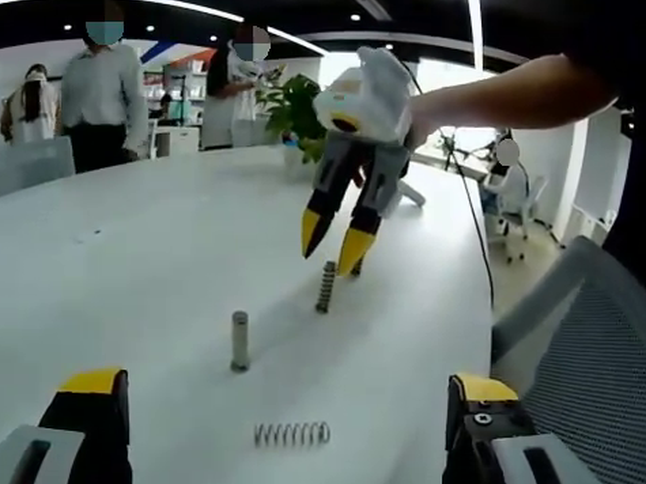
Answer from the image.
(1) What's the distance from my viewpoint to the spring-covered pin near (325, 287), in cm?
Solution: 29 cm
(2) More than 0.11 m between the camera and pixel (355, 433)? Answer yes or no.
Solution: yes
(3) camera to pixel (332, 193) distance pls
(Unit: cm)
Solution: 28 cm
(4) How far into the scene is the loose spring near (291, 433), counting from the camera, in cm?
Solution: 17 cm
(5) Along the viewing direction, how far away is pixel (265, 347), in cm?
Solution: 25 cm
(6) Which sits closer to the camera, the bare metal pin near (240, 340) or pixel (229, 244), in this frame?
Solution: the bare metal pin near (240, 340)
